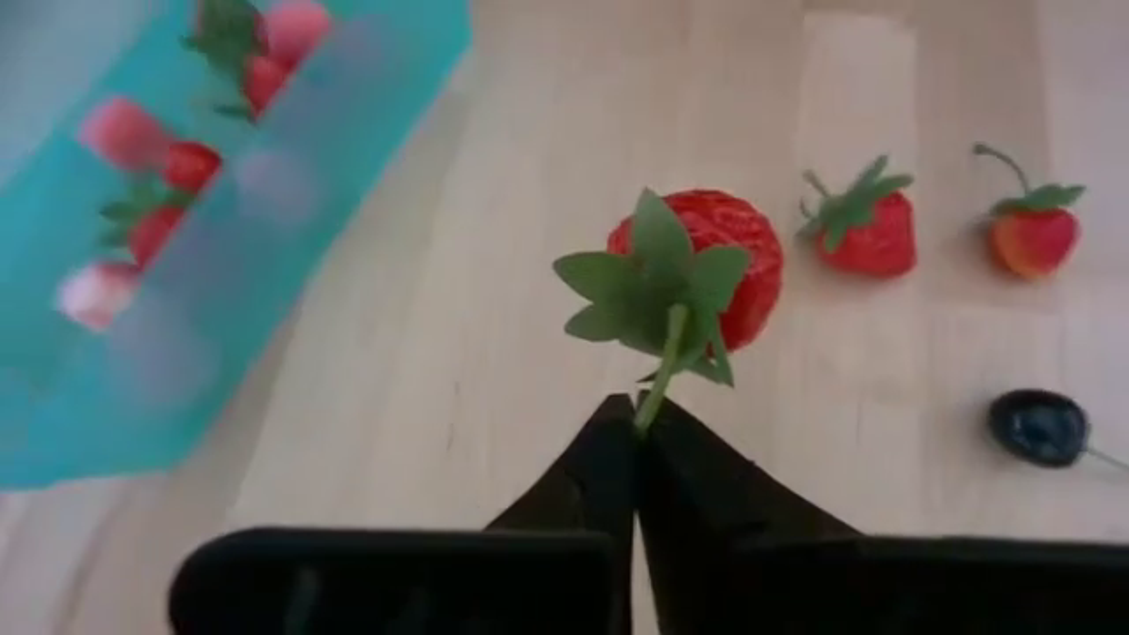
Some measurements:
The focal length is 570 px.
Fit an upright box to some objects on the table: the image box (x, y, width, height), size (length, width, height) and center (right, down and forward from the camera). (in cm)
1. black olive: [988, 390, 102, 77]; [2.4, 2.3, 1.9]; [15.1, 3.7, 18.2] cm

